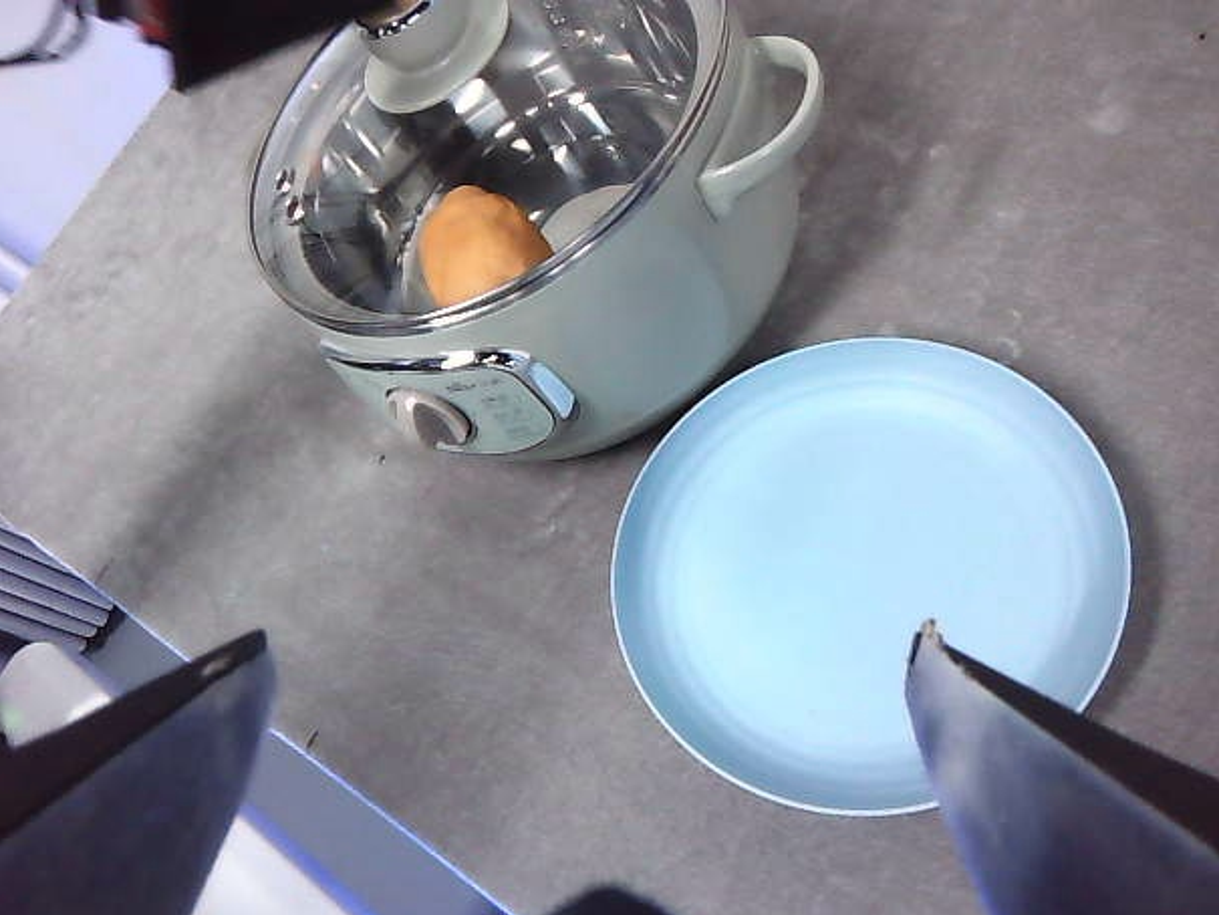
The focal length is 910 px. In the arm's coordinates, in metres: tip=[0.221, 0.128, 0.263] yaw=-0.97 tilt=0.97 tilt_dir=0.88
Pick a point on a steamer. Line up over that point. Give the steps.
Steamer: pixel (619, 325)
Going straight down, the gripper lands at: (839, 888)
Gap right in the picture ≈ -0.050 m
Gap up in the picture ≈ 0.204 m
Picture right, in the arm's axes = (cos(yaw), sin(yaw)) = (cos(-0.97), sin(-0.97)) = (0.565, -0.825)
Picture up, in the arm's axes = (-sin(yaw), cos(yaw)) = (0.825, 0.565)
Move = gap right × picture right + gap up × picture up = -0.050 × (0.565, -0.825) + 0.204 × (0.825, 0.565) = (0.140, 0.157) m
New position = tip + move = (0.221, 0.128) + (0.140, 0.157) = (0.361, 0.285) m
Distance to move = √(0.140² + 0.157²) = 0.210 m
Lined up already (within 0.02 m)? 0.210 ≥ 0.02, so no
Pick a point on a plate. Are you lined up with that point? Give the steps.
Plate: pixel (871, 567)
Going straight down, the gripper lands at: (839, 888)
Gap right in the picture ≈ 0.031 m
Gap up in the picture ≈ 0.121 m
Picture right, in the arm's axes = (cos(yaw), sin(yaw)) = (cos(-0.97), sin(-0.97)) = (0.565, -0.825)
Picture up, in the arm's axes = (-sin(yaw), cos(yaw)) = (0.825, 0.565)
Move = gap right × picture right + gap up × picture up = 0.031 × (0.565, -0.825) + 0.121 × (0.825, 0.565) = (0.117, 0.043) m
New position = tip + move = (0.221, 0.128) + (0.117, 0.043) = (0.338, 0.171) m
Distance to move = √(0.117² + 0.043²) = 0.125 m
Lined up (within 0.02 m)? 0.125 ≥ 0.02, so no
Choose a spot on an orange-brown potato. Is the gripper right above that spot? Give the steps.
Orange-brown potato: pixel (482, 240)
Going straight down, the gripper lands at: (839, 888)
Gap right in the picture ≈ -0.109 m
Gap up in the picture ≈ 0.258 m
Picture right, in the arm's axes = (cos(yaw), sin(yaw)) = (cos(-0.97), sin(-0.97)) = (0.565, -0.825)
Picture up, in the arm's axes = (-sin(yaw), cos(yaw)) = (0.825, 0.565)
Move = gap right × picture right + gap up × picture up = -0.109 × (0.565, -0.825) + 0.258 × (0.825, 0.565) = (0.151, 0.236) m
New position = tip + move = (0.221, 0.128) + (0.151, 0.236) = (0.372, 0.364) m
Distance to move = √(0.151² + 0.236²) = 0.280 m
Lined up (within 0.02 m)? 0.280 ≥ 0.02, so no
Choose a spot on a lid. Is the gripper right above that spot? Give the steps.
Lid: pixel (540, 121)
Going straight down, the gripper lands at: (839, 888)
Gap right in the picture ≈ -0.105 m
Gap up in the picture ≈ 0.392 m
Picture right, in the arm's axes = (cos(yaw), sin(yaw)) = (cos(-0.97), sin(-0.97)) = (0.565, -0.825)
Picture up, in the arm's axes = (-sin(yaw), cos(yaw)) = (0.825, 0.565)
Move = gap right × picture right + gap up × picture up = -0.105 × (0.565, -0.825) + 0.392 × (0.825, 0.565) = (0.264, 0.308) m
New position = tip + move = (0.221, 0.128) + (0.264, 0.308) = (0.485, 0.436) m
Distance to move = √(0.264² + 0.308²) = 0.406 m
Lined up (within 0.02 m)? 0.406 ≥ 0.02, so no
